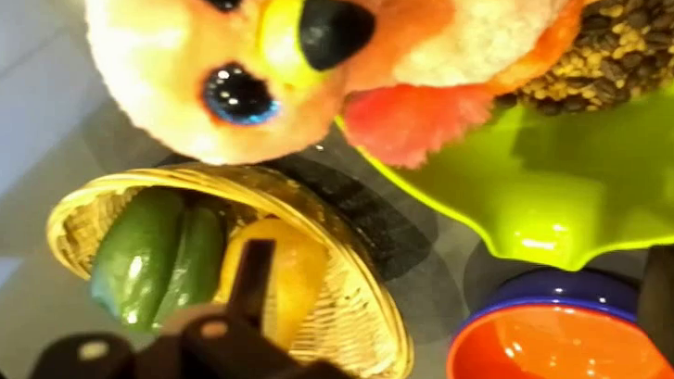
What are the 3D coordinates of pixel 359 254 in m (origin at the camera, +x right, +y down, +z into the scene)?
(0.013, 0.037, 0.384)

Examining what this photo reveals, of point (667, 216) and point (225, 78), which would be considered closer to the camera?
point (225, 78)

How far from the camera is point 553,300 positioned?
1.151 feet

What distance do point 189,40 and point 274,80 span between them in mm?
23

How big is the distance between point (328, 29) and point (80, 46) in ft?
1.023

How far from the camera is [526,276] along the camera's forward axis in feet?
1.305

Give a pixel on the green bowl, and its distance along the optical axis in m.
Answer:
(658,160), 0.273 m

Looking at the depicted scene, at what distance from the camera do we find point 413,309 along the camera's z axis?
46.6 centimetres

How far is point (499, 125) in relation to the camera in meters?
0.312

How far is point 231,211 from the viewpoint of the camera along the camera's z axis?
0.441 meters

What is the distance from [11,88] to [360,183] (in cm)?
25.2

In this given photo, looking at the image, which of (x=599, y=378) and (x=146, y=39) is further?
(x=599, y=378)

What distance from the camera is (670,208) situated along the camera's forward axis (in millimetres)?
257

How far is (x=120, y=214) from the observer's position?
0.413m

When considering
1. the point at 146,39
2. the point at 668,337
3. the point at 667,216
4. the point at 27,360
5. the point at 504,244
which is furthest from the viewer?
the point at 27,360

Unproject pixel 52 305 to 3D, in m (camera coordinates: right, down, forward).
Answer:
(-0.274, 0.112, 0.654)

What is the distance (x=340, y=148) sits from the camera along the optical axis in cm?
40.0

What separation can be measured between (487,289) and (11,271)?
45.5 cm
